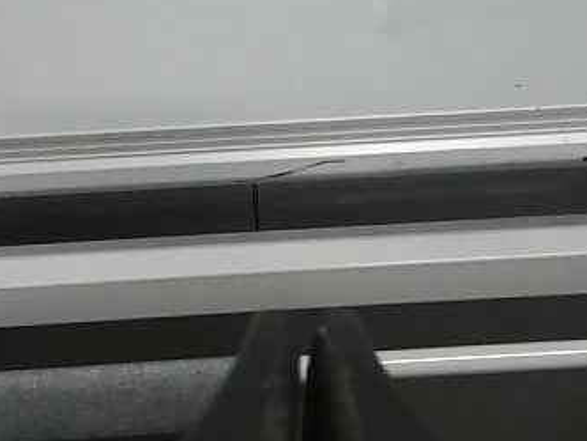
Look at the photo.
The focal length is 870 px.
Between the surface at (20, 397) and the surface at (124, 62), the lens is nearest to the surface at (124, 62).
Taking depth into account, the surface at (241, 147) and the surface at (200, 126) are 1.4 centimetres apart.
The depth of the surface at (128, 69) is 24.2 centimetres.
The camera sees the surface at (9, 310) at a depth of 29.2 centimetres.
